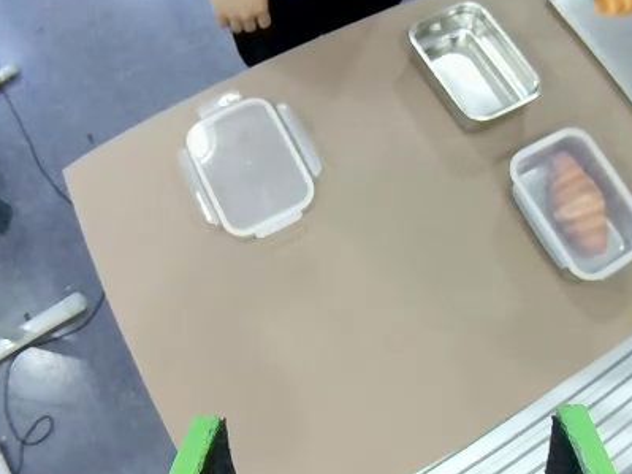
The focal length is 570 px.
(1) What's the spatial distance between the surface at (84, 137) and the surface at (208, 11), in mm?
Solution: They're about 624 mm apart.
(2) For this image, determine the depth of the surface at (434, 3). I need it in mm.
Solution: Estimated at 848 mm.
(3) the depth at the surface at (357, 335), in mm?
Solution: It's about 695 mm away.
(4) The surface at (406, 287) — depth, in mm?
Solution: About 710 mm.
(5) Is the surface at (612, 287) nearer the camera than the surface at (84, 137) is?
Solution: Yes.
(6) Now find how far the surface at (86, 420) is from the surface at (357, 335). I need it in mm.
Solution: Straight line: 1238 mm.
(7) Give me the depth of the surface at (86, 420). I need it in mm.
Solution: 1583 mm or so.
